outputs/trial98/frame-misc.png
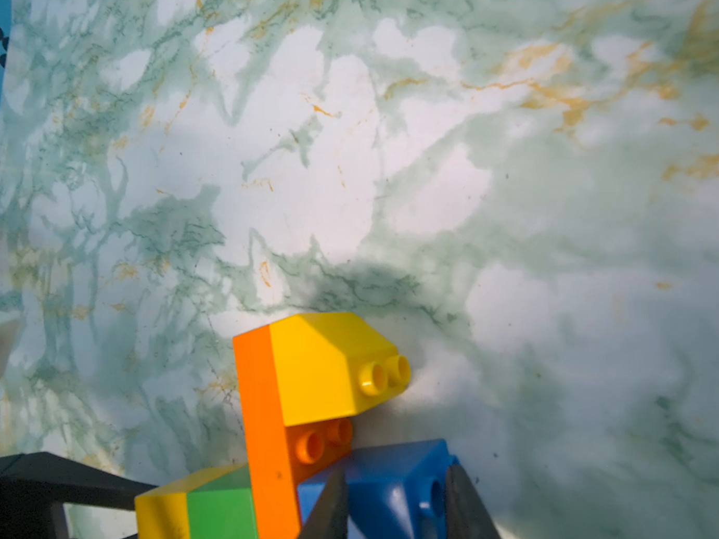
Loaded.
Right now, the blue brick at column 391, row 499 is 0.9 centimetres from the gripper tips.
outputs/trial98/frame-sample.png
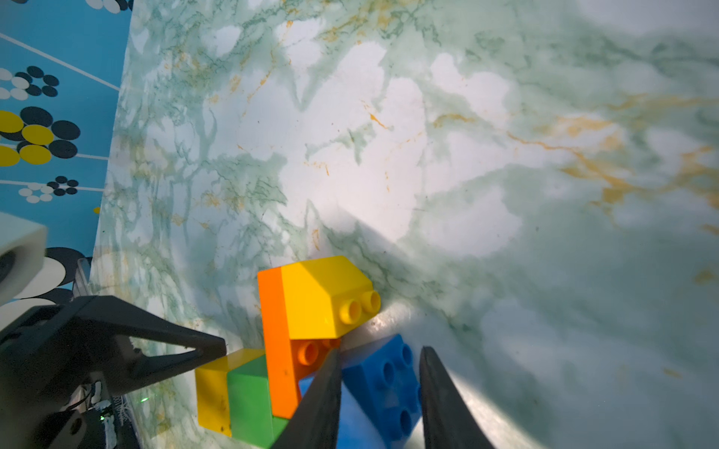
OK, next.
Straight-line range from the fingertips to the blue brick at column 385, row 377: 0.6 centimetres.
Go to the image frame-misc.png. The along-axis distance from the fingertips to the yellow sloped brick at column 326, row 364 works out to 1.8 centimetres.
